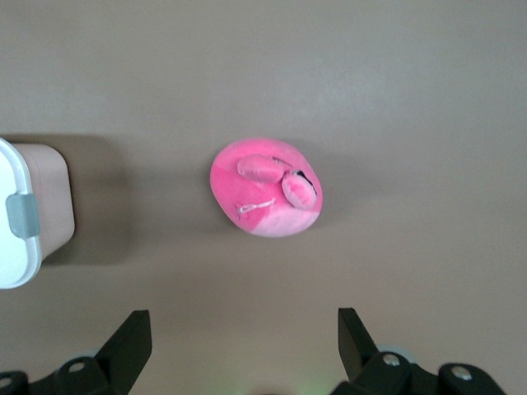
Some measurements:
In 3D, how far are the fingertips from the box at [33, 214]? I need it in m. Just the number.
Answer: 0.389
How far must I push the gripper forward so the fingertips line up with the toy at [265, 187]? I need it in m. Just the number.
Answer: 0.271
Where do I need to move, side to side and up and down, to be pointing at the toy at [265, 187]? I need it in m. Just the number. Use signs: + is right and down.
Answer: [0.013, -0.043]
